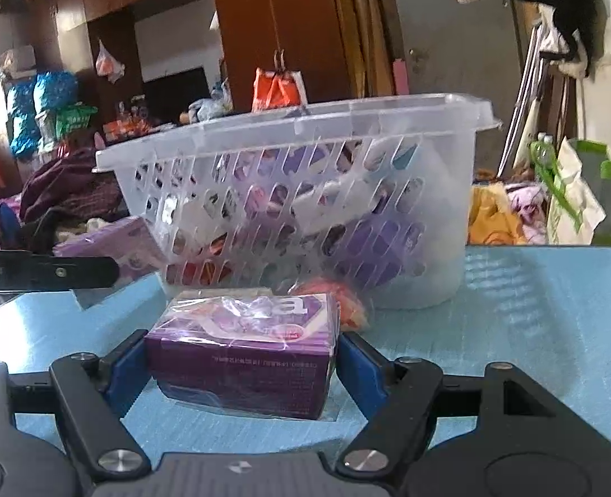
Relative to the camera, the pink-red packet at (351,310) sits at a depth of 23.8 centimetres.
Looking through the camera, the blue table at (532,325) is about 22.8 centimetres away.
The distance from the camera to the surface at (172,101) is 291.9 centimetres.
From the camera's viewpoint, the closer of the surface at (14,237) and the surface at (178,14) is the surface at (14,237).
